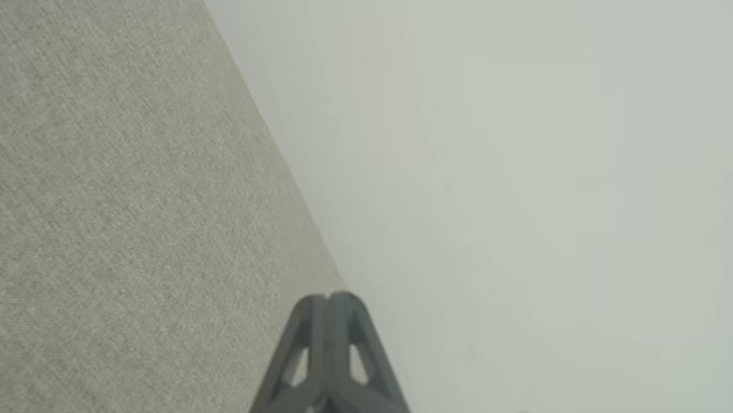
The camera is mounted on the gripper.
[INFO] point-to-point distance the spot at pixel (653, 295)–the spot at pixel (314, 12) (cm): 55.8
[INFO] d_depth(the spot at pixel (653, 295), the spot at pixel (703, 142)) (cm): 10.6
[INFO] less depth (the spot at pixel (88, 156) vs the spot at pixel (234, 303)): spot at pixel (88, 156)
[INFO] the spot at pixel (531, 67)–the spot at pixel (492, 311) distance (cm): 33.4
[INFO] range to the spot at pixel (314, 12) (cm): 59.7
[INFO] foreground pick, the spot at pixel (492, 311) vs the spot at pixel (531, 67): spot at pixel (531, 67)
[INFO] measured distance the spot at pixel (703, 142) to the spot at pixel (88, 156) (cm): 64.1
